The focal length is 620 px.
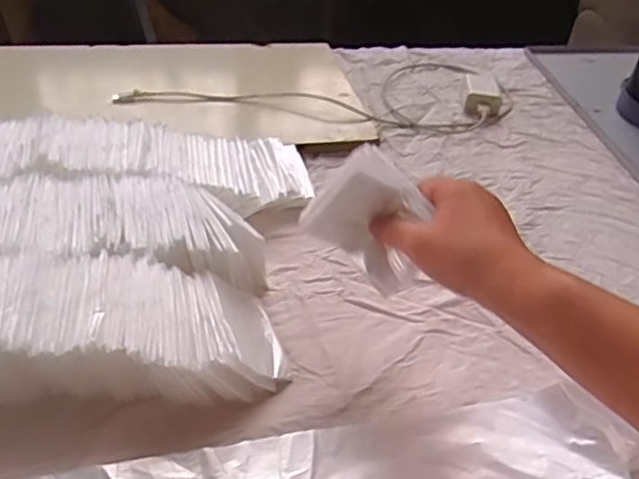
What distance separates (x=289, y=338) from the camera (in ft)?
1.606

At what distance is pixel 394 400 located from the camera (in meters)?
0.457

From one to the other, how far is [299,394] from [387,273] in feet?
0.370

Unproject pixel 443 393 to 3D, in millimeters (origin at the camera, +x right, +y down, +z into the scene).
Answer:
(93, 115, 467)

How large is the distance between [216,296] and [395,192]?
152mm

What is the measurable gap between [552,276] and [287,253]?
0.272 metres

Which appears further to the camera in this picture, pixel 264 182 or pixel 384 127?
pixel 384 127

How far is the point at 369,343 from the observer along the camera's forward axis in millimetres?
495

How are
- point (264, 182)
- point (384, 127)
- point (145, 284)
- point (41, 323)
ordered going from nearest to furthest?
1. point (41, 323)
2. point (145, 284)
3. point (264, 182)
4. point (384, 127)

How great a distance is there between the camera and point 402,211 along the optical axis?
0.423 metres

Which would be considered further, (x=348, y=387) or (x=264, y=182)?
(x=264, y=182)

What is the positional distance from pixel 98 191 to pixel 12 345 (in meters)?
0.155

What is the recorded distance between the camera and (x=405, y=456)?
1.397ft

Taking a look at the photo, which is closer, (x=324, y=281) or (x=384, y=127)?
(x=324, y=281)

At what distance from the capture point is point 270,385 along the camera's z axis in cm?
45.1

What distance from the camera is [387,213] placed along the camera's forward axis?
0.429 meters

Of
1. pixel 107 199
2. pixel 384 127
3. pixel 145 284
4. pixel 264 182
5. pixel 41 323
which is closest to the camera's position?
pixel 41 323

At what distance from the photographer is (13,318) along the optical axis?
395 millimetres

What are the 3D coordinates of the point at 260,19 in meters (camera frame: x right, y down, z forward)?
(-0.177, -0.666, 1.878)

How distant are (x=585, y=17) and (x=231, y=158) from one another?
100.7 centimetres

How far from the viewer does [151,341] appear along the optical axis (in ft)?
1.335

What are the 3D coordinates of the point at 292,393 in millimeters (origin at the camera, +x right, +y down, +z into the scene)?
(-20, 113, 455)

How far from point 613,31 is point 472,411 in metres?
1.169
